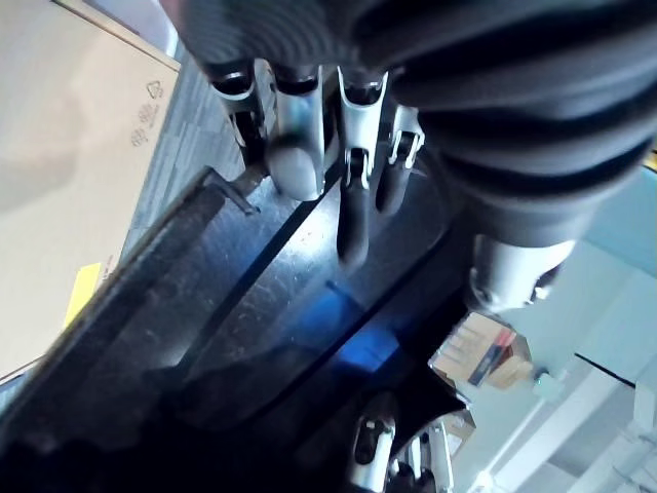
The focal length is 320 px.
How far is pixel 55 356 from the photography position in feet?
0.486

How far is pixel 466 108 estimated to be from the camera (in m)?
0.065

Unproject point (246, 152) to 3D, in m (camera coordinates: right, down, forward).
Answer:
(-0.047, -0.061, 0.173)

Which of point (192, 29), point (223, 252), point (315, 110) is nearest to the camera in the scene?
point (192, 29)

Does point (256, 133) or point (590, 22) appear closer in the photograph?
point (590, 22)

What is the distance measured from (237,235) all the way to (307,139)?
99mm

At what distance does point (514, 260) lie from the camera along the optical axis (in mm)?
133

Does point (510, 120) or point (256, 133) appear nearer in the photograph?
point (510, 120)

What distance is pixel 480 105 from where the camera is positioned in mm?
61

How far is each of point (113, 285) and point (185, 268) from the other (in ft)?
0.161

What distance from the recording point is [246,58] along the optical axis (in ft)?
0.276

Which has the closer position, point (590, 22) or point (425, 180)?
point (590, 22)

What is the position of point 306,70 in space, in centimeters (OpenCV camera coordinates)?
(-0.9, -6.2, 10.2)

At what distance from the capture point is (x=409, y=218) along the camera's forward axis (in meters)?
0.259

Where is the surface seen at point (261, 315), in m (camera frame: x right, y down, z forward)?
(-0.055, 0.038, 0.240)

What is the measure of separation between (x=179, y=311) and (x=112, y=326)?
0.051m

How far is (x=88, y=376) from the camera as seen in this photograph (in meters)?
0.170

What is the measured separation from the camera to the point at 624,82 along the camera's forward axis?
0.218ft

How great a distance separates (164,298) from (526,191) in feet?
0.649

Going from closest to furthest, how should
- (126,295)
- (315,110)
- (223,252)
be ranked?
(315,110) → (126,295) → (223,252)

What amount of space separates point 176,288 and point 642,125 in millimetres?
219

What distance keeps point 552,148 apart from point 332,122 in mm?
130

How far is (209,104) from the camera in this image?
1078mm
